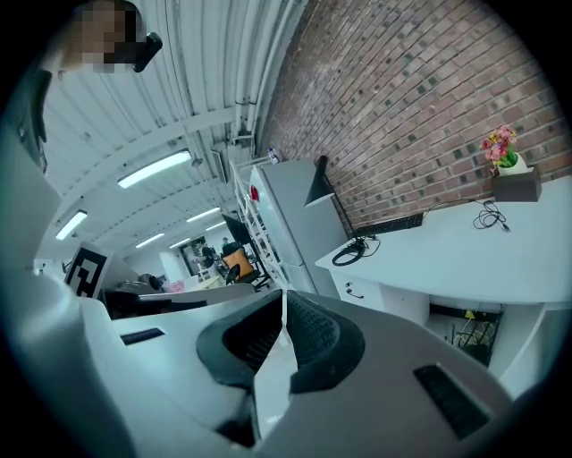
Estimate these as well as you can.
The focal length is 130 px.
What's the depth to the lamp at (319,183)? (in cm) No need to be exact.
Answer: That's 57 centimeters.
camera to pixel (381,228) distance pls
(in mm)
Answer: It's 658 millimeters away.
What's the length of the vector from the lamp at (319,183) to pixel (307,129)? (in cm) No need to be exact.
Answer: I get 87 centimeters.
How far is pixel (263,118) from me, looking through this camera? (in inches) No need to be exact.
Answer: Looks like 65 inches.
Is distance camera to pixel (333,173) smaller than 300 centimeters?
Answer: yes
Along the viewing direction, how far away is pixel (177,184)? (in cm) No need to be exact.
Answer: Its depth is about 249 centimeters.
